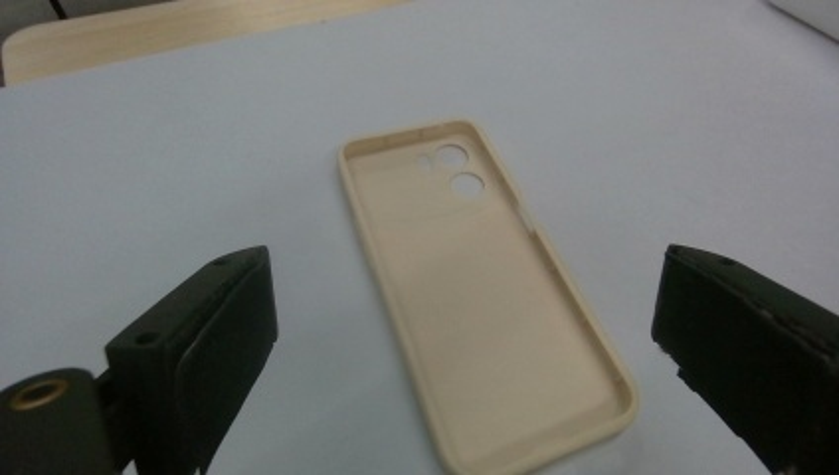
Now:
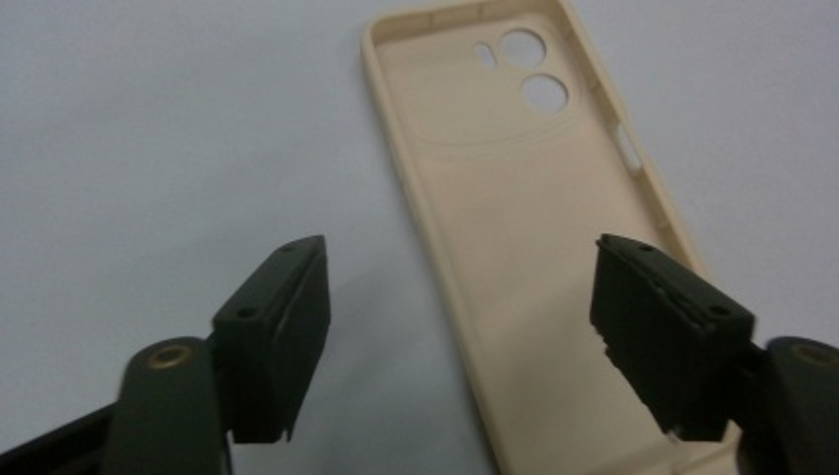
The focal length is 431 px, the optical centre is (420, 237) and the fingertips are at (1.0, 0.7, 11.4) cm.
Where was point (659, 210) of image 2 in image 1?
[548, 259]
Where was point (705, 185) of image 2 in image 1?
[585, 240]
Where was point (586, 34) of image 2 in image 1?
[491, 145]
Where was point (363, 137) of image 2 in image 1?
[336, 220]
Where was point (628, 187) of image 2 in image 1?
[528, 245]
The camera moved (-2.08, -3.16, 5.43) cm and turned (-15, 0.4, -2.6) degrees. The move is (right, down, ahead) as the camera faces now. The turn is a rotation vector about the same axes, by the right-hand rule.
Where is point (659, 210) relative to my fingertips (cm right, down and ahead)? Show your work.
Match in image 1: (548, 259)
Lens distortion: small
With the camera's turn undone = (548, 259) rotated by (15, -0.4, 2.6) degrees = (549, 151)
Disparity in x = 549 - 659 = -110 px
Pixels from centre = 549 - 420 = 129 px
Depth = (focal length * move right - pixels from centre * move ahead) / disparity = (431 * (-2.08) - 129 * 5.43) / (-110) = (-896.48 - 700.47) / (-110) = -1596.95 / (-110) = 14.5 cm
Right of the camera = (x - centre x) * depth / focal length = (659 - 420) * 14.5 / 431 = 8.0 cm
Down from the camera = (y - centre y) * depth / focal length = (210 - 237) * 14.5 / 431 = -0.9 cm
Offset = (right, down, depth) - fingertips = (8.0, -0.9, 14.5) - (1.0, 0.7, 11.4) = (7.0, -1.6, 3.1) cm
Between the fingers? no
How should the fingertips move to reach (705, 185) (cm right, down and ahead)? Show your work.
Match in image 1: (585, 240)
Lens distortion: small
With the camera's turn undone = (585, 240) rotated by (15, -0.4, 2.6) degrees = (589, 133)
Disparity in x = 589 - 705 = -116 px
Pixels from centre = 589 - 420 = 169 px
Depth = (focal length * move right - pixels from centre * move ahead) / disparity = (431 * (-2.08) - 169 * 5.43) / (-116) = (-896.48 - 917.67) / (-116) = -1814.15 / (-116) = 15.6 cm
Right of the camera = (x - centre x) * depth / focal length = (705 - 420) * 15.6 / 431 = 10.3 cm
Down from the camera = (y - centre y) * depth / focal length = (185 - 237) * 15.6 / 431 = -1.9 cm
Offset = (right, down, depth) - fingertips = (10.3, -1.9, 15.6) - (1.0, 0.7, 11.4) = (9.3, -2.6, 4.2) cm
Between the fingers? no
